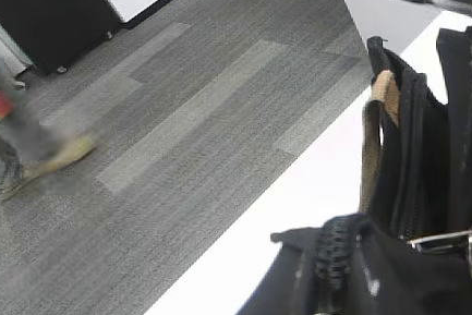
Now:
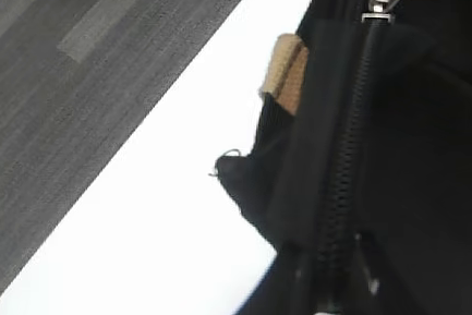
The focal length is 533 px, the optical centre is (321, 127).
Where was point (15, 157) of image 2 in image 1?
[32, 285]
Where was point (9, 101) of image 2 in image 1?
[39, 226]
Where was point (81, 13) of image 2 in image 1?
[125, 147]
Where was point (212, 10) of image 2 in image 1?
[249, 156]
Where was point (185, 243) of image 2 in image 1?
out of view
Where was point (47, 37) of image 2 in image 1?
[89, 166]
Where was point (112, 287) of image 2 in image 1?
out of view
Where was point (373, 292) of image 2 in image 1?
on the gripper
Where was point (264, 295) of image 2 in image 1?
on the gripper
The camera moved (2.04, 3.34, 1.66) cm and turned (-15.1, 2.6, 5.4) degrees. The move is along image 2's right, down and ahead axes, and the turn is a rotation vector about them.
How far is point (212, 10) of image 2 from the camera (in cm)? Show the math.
Match in image 1: (249, 156)
Lens distortion: small
With the camera's turn undone = (249, 156) rotated by (15.1, -2.6, -5.4) degrees = (219, 22)
Shift in y = 22 - 10 = 12 px
Pixels from centre = 22 - 127 = -105 px
Depth = (focal length * move down - pixels from centre * move ahead) / shift = (533 * 3.34 - (-105) * 1.66) / 12 = (1780.22 - (-174.3)) / 12 = 1954.52 / 12 = 162.9 cm
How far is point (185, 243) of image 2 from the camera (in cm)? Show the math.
Match in image 1: out of view, so can't triangulate
Estimated depth ≈ 38.4 cm
